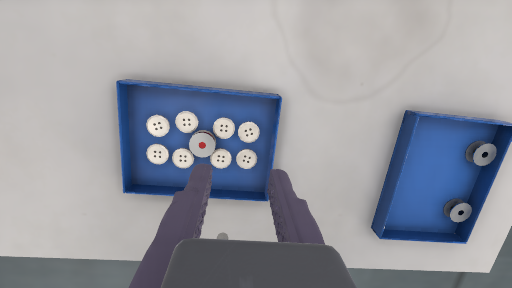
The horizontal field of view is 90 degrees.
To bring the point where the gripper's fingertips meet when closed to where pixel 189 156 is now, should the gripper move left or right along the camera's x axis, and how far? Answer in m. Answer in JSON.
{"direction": "left", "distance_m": 0.046}

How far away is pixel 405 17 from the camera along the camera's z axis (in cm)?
19.6

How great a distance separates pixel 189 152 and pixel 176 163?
0.015 meters

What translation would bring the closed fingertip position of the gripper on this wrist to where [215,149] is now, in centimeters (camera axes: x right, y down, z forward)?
(-2.4, -1.8, 4.8)

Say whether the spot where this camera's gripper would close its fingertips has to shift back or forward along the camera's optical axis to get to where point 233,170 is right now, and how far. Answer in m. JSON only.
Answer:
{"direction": "forward", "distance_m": 0.056}

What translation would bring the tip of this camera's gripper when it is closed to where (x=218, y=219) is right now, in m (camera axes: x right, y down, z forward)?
(-0.025, 0.049, 0.074)

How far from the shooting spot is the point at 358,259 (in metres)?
0.267

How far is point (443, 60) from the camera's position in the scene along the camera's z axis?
0.208 meters

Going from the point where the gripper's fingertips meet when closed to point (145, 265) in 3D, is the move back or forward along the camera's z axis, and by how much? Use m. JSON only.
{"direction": "back", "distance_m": 0.087}

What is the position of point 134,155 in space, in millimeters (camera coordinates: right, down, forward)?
(-101, 10, 213)

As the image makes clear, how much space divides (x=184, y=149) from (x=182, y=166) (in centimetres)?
1.5

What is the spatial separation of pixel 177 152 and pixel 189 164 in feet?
0.046

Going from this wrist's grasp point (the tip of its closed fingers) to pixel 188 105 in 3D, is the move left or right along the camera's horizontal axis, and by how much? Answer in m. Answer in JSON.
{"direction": "left", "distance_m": 0.044}

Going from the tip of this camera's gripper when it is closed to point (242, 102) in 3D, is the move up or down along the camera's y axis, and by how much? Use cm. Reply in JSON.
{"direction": "up", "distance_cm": 5.6}

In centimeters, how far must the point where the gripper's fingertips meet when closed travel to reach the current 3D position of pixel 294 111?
8.0

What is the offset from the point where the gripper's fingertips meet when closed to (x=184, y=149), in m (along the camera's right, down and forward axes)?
(-0.049, -0.018, 0.044)

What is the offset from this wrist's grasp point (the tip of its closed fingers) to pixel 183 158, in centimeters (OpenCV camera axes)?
(-5.1, -1.0, 4.7)

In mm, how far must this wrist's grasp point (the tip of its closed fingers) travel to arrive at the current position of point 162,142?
84

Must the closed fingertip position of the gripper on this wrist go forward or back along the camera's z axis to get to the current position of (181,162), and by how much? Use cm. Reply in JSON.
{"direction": "forward", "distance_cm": 4.8}

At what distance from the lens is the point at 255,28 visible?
19.2cm
